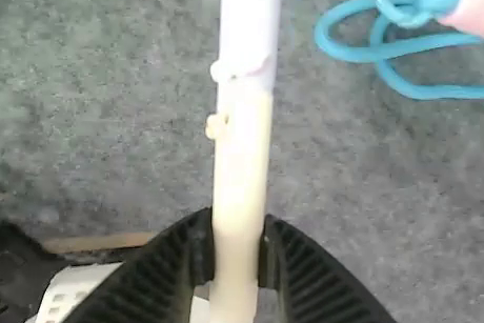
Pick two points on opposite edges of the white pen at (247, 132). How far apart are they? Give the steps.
True span ≈ 1.6 cm
Edge pixels: (207, 130), (270, 134)
Apparent span = √((270 − 207)² + (134 − 130)²) = 63 px
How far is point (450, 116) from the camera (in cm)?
21.4
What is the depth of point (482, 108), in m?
0.213
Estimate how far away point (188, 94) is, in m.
0.207
